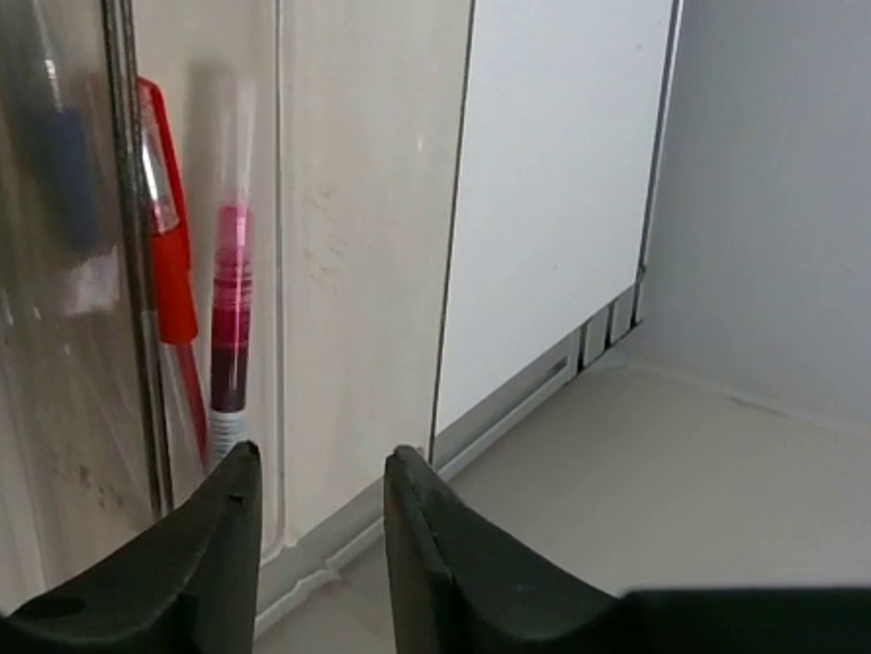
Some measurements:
[request] Would the hand remain short of the red pen seen at (173, 255) following a 100 mm forward move along its axis? Yes or no?
[reply] No
[request] Tell me which way, left or right, the TCP should go for the red pen seen at (173, 255).
[reply] left
